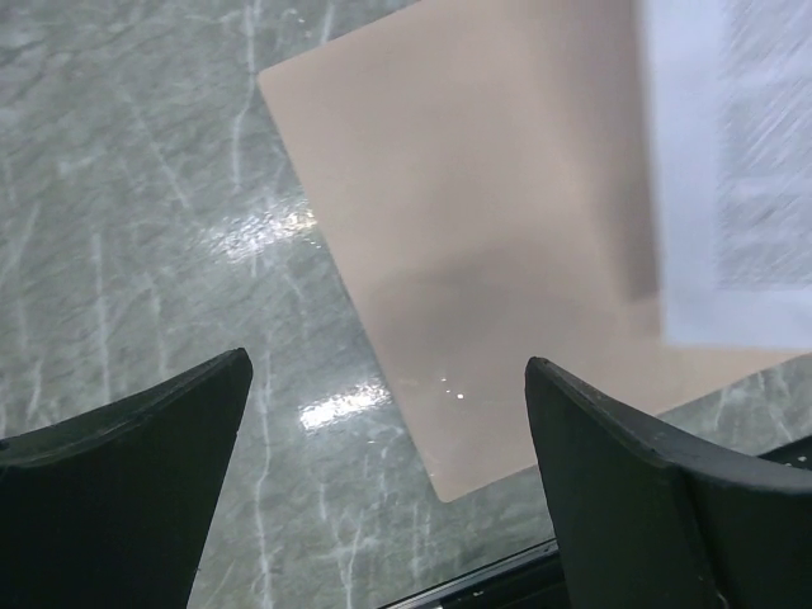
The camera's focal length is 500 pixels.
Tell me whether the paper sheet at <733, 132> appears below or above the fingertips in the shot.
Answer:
Above
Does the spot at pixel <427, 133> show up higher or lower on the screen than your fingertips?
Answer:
Higher
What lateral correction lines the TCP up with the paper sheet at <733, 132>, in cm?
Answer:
Right 14 centimeters
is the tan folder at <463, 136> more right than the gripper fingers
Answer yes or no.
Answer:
Yes
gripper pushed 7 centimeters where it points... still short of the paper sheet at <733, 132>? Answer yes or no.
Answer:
Yes
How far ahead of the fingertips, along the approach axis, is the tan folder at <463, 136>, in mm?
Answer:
201 millimeters
